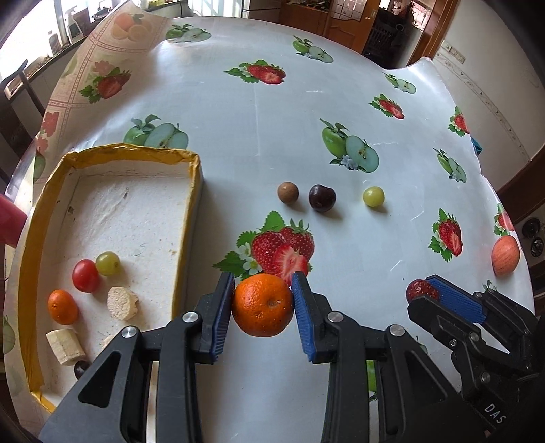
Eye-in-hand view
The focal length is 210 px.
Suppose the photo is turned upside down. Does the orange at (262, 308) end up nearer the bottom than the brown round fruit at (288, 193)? no
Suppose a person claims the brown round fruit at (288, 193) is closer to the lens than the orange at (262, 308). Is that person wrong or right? wrong
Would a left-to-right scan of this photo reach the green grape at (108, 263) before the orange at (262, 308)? yes
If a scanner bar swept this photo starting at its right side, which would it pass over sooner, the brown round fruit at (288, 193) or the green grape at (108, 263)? the brown round fruit
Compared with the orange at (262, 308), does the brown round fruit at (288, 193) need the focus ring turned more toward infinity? yes
